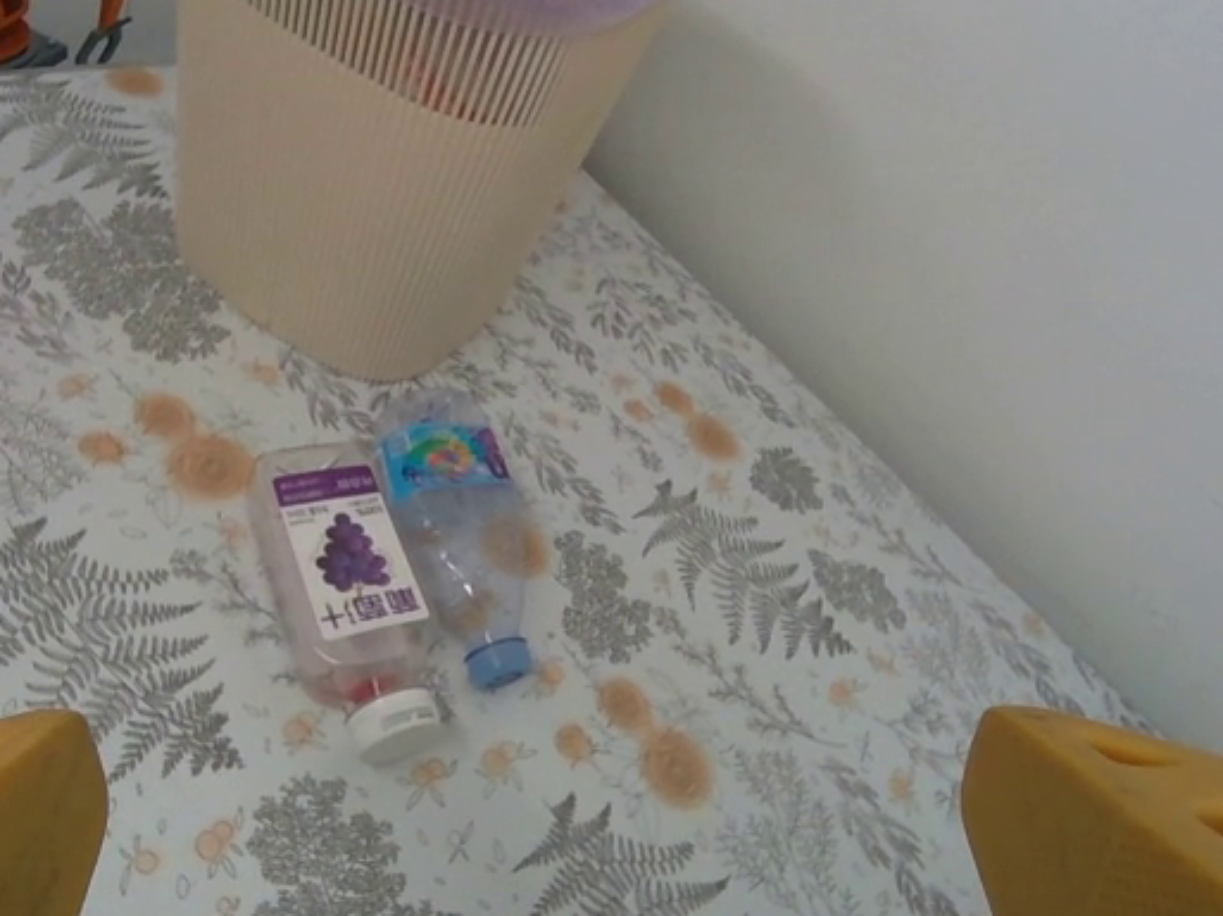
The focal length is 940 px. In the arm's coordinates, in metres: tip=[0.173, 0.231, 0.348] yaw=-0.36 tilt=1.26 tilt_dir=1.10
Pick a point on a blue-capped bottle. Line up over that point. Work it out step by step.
Blue-capped bottle: pixel (460, 510)
Going straight down, the gripper lands: below the picture
Gap right in the picture ~ 0.062 m
Gap up in the picture ~ 0.267 m
Picture right, in the arm's axes = (cos(yaw), sin(yaw)) = (cos(-0.36), sin(-0.36)) = (0.936, -0.352)
Picture up, in the arm's axes = (-sin(yaw), cos(yaw)) = (0.352, 0.936)
Move = gap right * picture right + gap up * picture up = 0.062 * (0.936, -0.352) + 0.267 * (0.352, 0.936) = (0.152, 0.228) m
Goal = tip + move = (0.173, 0.231) + (0.152, 0.228) = (0.325, 0.459) m
Length of the move = sqrt(0.152**2 + 0.228**2) = 0.274 m
Lined up before the move (within 0.02 m)? 0.274 >= 0.02, so no
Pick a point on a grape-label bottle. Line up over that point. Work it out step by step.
Grape-label bottle: pixel (348, 595)
Going straight down, the gripper lands: below the picture
Gap right in the picture ~ 0.012 m
Gap up in the picture ~ 0.206 m
Picture right, in the arm's axes = (cos(yaw), sin(yaw)) = (cos(-0.36), sin(-0.36)) = (0.936, -0.352)
Picture up, in the arm's axes = (-sin(yaw), cos(yaw)) = (0.352, 0.936)
Move = gap right * picture right + gap up * picture up = 0.012 * (0.936, -0.352) + 0.206 * (0.352, 0.936) = (0.084, 0.189) m
Goal = tip + move = (0.173, 0.231) + (0.084, 0.189) = (0.257, 0.420) m
Length of the move = sqrt(0.084**2 + 0.189**2) = 0.207 m
Lined up before the move (within 0.02 m)? 0.207 >= 0.02, so no
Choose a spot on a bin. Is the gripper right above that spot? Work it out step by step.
Bin: pixel (412, 41)
Going straight down, the gripper lands: below the picture
Gap right in the picture ~ -0.021 m
Gap up in the picture ~ 0.369 m
Picture right, in the arm's axes = (cos(yaw), sin(yaw)) = (cos(-0.36), sin(-0.36)) = (0.936, -0.352)
Picture up, in the arm's axes = (-sin(yaw), cos(yaw)) = (0.352, 0.936)
Move = gap right * picture right + gap up * picture up = -0.021 * (0.936, -0.352) + 0.369 * (0.352, 0.936) = (0.110, 0.353) m
Goal = tip + move = (0.173, 0.231) + (0.110, 0.353) = (0.283, 0.584) m
Length of the move = sqrt(0.110**2 + 0.353**2) = 0.370 m
Lined up (within 0.02 m)? 0.370 >= 0.02, so no
